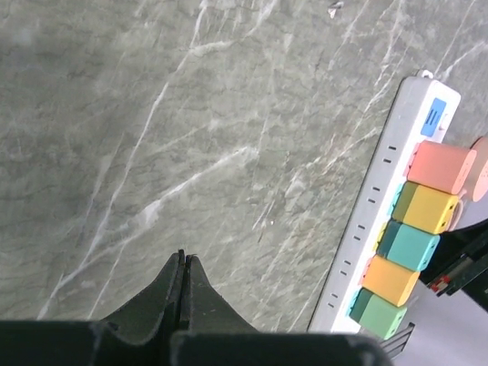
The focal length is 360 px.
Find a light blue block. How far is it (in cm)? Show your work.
Pixel: (409, 247)
Edge pixels: (400, 264), (415, 229)
Size in the image = sqrt((415 - 400)**2 + (264 - 229)**2) = 38 px
Actual size ~ 3.9 cm
Depth = focal length * actual size / size in the image = 360 * 3.9 / 38 = 36.9 cm
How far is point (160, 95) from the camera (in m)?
0.190
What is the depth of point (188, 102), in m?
0.202
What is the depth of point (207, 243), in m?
0.259
